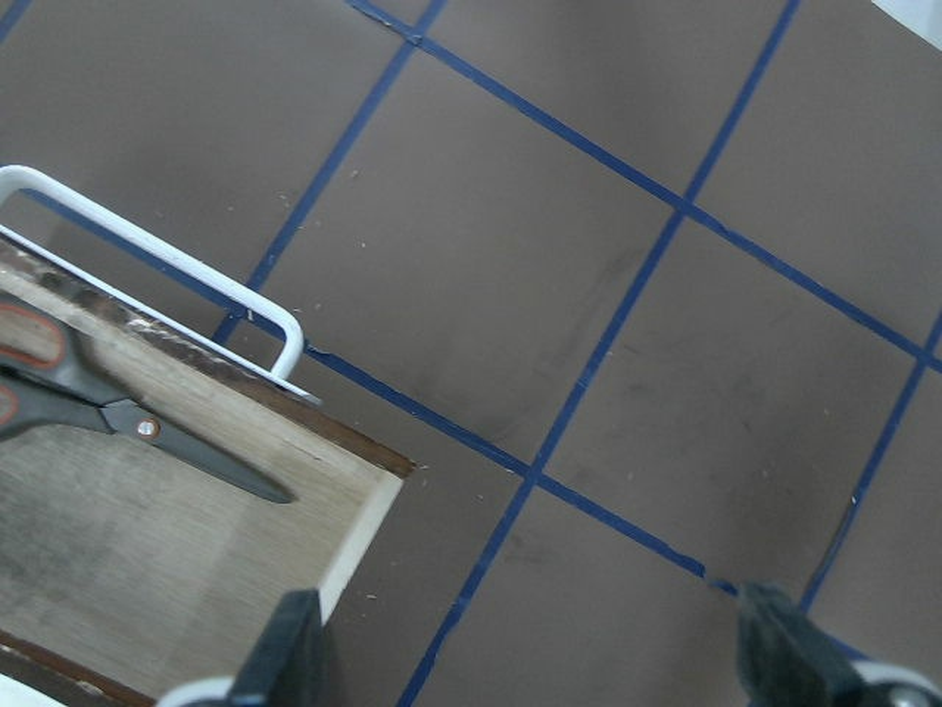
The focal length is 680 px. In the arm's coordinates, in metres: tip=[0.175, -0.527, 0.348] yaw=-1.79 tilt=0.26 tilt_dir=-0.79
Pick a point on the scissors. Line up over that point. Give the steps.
Scissors: at (47, 389)
Spot straight below the gripper: (430, 491)
Gap right in the picture ≈ -0.198 m
Gap up in the picture ≈ 0.066 m
Picture right, in the arm's axes = (cos(yaw), sin(yaw)) = (cos(-1.79), sin(-1.79)) = (-0.217, -0.976)
Picture up, in the arm's axes = (-sin(yaw), cos(yaw)) = (0.976, -0.217)
Move = gap right * picture right + gap up * picture up = -0.198 * (-0.217, -0.976) + 0.066 * (0.976, -0.217) = (0.107, 0.179) m
Goal = tip + move = (0.175, -0.527) + (0.107, 0.179) = (0.282, -0.348) m
Length of the move = sqrt(0.107^2 + 0.179^2) = 0.209 m
Already lined up (within 0.02 m)? 0.209 >= 0.02, so no
